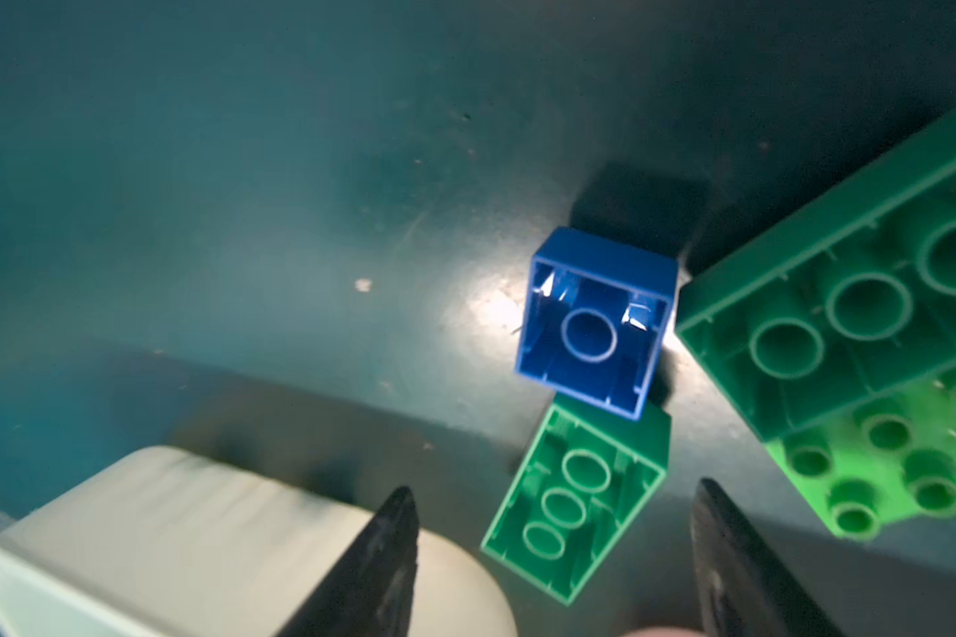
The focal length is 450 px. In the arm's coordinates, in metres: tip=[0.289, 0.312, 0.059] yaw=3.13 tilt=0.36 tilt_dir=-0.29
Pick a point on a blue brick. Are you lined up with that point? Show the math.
Blue brick: at (594, 327)
Where the gripper would land: (573, 426)
Offset right in the picture ≈ 0.005 m
Offset up in the picture ≈ 0.028 m
Picture right, in the arm's axes = (cos(yaw), sin(yaw)) = (cos(3.13), sin(3.13)) = (-1.000, 0.012)
Picture up, in the arm's axes = (-sin(yaw), cos(yaw)) = (-0.012, -1.000)
Move = offset right * picture right + offset up * picture up = 0.005 * (-1.000, 0.012) + 0.028 * (-0.012, -1.000) = (-0.005, -0.028) m
Target = tip + move = (0.289, 0.312) + (-0.005, -0.028) = (0.284, 0.284) m
Distance to move = sqrt((-0.005)^2 + (-0.028)^2) = 0.028 m
Lined up (within 0.02 m)? 0.028 >= 0.02, so no
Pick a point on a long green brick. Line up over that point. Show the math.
Long green brick: at (577, 501)
Where the gripper would land: (573, 426)
Offset right in the picture ≈ 0.002 m
Offset up in the picture ≈ -0.022 m
Picture right, in the arm's axes = (cos(yaw), sin(yaw)) = (cos(3.13), sin(3.13)) = (-1.000, 0.012)
Picture up, in the arm's axes = (-sin(yaw), cos(yaw)) = (-0.012, -1.000)
Move = offset right * picture right + offset up * picture up = 0.002 * (-1.000, 0.012) + (-0.022) * (-0.012, -1.000) = (-0.002, 0.022) m
Target = tip + move = (0.289, 0.312) + (-0.002, 0.022) = (0.287, 0.334) m
Distance to move = sqrt((-0.002)^2 + 0.022^2) = 0.022 m
Lined up already (within 0.02 m)? 0.022 >= 0.02, so no
